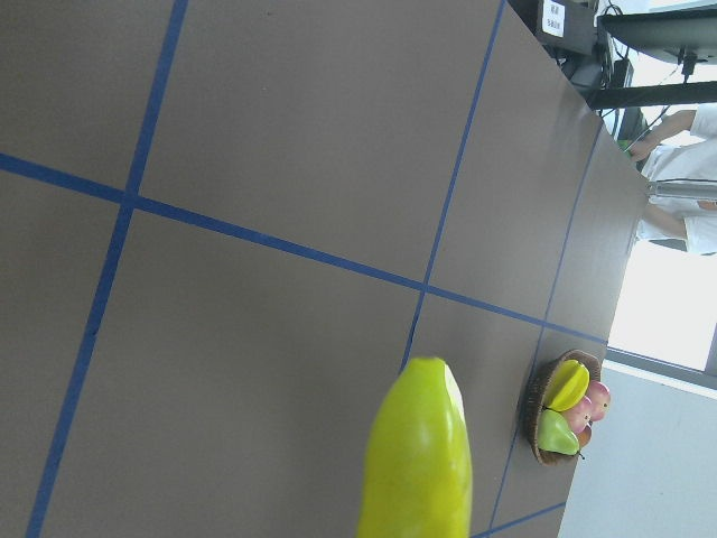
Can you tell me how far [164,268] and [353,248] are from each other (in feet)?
0.704

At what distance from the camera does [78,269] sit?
0.370 meters

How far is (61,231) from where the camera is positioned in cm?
35.7

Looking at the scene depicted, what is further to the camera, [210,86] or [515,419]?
[515,419]

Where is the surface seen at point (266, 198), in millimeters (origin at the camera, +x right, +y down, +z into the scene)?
(-84, -66, 473)

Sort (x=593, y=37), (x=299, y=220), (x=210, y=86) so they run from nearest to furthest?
(x=210, y=86) → (x=299, y=220) → (x=593, y=37)

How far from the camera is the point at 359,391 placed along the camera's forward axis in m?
0.617

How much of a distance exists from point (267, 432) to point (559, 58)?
86.0cm

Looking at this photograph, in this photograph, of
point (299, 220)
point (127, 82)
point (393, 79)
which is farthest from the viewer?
point (393, 79)

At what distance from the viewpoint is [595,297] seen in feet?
3.708

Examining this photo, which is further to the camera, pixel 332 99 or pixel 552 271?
pixel 552 271

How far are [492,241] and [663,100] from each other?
1.787 ft

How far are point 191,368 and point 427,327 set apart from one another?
0.342 metres

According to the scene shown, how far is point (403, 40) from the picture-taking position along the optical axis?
1.854 ft

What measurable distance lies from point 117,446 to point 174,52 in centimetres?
31.0

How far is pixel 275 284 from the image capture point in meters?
0.498

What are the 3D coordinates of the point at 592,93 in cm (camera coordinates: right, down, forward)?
(49.3, -37.5, 109.7)

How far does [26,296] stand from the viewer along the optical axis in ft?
1.145

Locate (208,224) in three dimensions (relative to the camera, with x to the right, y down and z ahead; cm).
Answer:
(-12.6, -3.9, 43.7)

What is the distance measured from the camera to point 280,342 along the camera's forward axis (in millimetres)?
516

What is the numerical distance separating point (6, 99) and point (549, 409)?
0.957 m

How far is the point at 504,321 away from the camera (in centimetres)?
84.9
